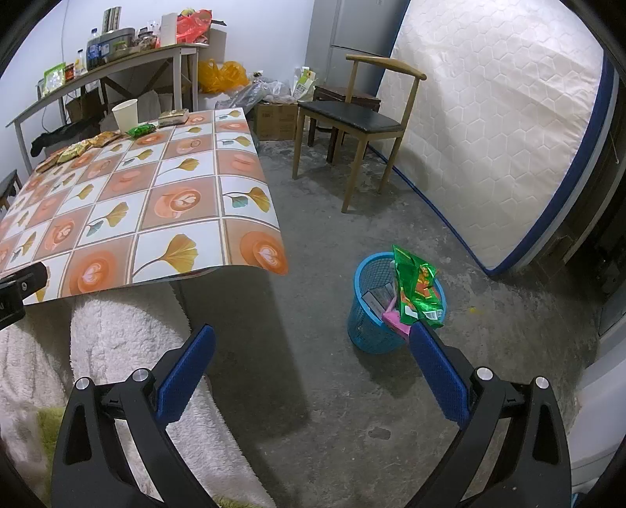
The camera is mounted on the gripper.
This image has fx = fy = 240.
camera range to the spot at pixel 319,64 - 146.6 cm
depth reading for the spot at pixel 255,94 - 125.3 cm
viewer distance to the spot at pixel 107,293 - 17.1 cm
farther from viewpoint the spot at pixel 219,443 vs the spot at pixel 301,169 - the spot at pixel 301,169
